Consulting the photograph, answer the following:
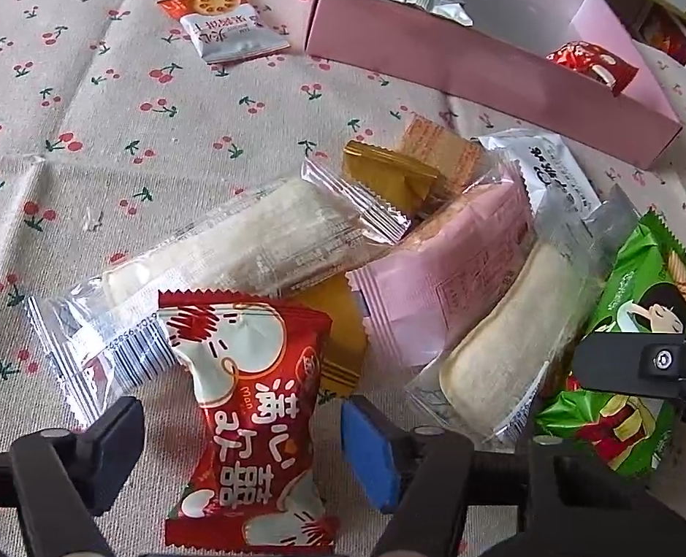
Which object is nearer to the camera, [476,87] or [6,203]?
[6,203]

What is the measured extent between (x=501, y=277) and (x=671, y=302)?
2.78 inches

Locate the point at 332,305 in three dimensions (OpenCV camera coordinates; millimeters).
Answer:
(-4, 9, 181)

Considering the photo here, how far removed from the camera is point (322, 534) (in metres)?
0.14

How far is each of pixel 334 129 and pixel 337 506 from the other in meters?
0.17

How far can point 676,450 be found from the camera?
21.5 cm

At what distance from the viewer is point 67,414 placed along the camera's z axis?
0.15m

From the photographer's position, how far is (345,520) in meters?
0.16

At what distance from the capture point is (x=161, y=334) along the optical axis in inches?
6.19

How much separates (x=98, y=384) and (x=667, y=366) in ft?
0.56

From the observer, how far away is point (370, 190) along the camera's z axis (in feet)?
0.66

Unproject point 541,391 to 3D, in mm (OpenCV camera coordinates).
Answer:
(71, 39, 181)

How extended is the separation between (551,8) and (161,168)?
0.40 m

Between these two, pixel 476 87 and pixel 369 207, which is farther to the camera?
pixel 476 87

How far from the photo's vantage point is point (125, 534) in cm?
13.9

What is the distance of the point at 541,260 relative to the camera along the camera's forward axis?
0.675ft

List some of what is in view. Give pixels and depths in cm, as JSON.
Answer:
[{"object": "pink packet", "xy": [451, 260], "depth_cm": 17.9}]

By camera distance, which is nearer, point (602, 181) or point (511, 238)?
point (511, 238)
